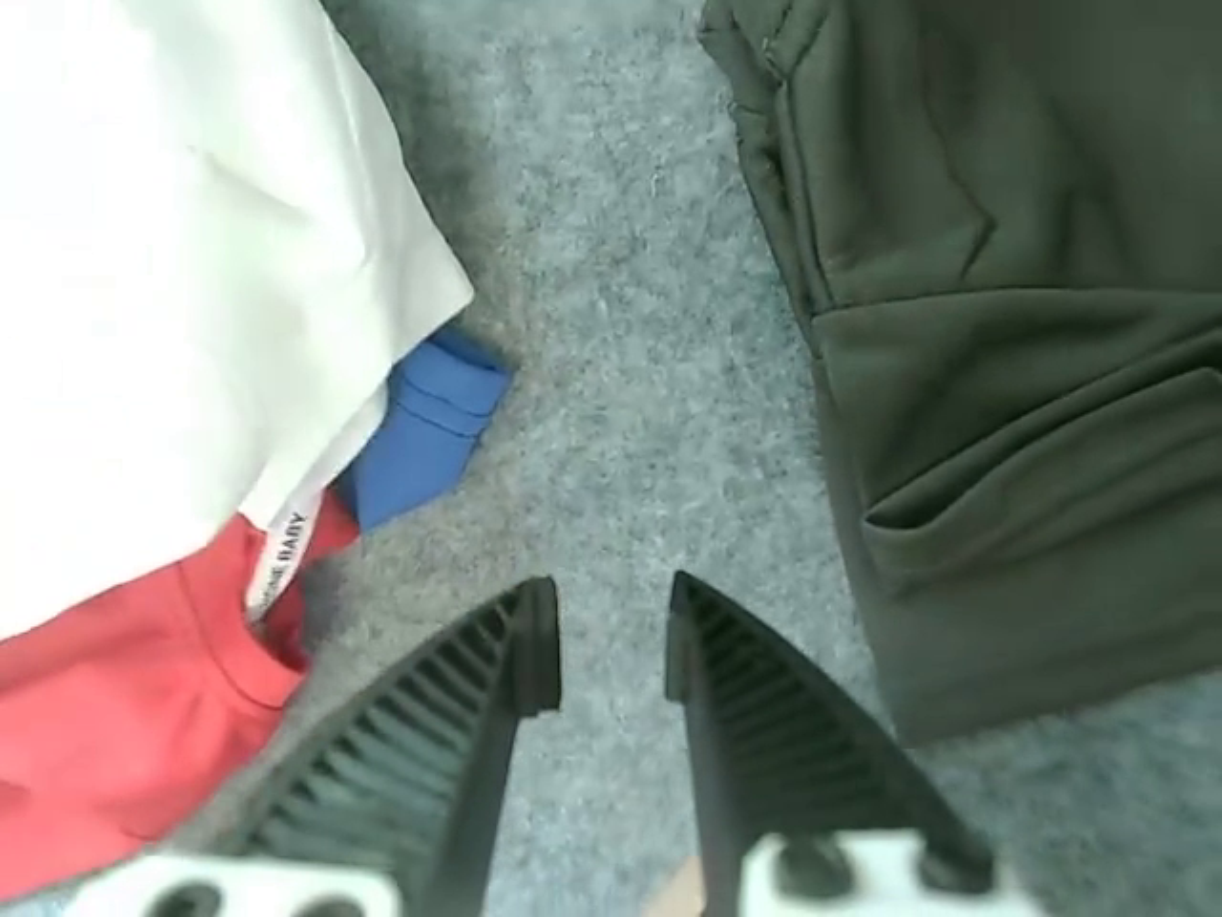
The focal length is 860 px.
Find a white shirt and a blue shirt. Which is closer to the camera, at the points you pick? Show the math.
White shirt: at (151, 287), depth ≈ 14.8 cm
Blue shirt: at (432, 430), depth ≈ 20.7 cm
Depths: 14.8 < 20.7
Answer: white shirt
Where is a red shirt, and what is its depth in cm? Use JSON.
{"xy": [117, 726], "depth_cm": 20.9}
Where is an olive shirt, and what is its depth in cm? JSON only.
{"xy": [993, 287], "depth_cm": 19.8}
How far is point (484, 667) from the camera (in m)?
0.111
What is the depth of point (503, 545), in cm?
22.2
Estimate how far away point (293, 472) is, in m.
0.172
